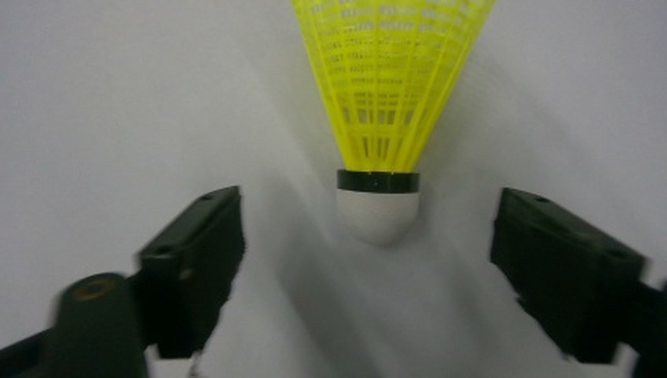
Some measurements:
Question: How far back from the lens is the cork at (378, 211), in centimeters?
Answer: 10.1cm.

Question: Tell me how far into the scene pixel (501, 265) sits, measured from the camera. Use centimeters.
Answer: 9.1cm.

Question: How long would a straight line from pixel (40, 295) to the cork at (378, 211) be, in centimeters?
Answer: 12.6cm.

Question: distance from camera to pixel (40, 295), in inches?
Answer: 4.8in.

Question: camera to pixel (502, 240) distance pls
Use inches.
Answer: 3.5in.

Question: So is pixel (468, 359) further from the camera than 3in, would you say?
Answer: Yes.

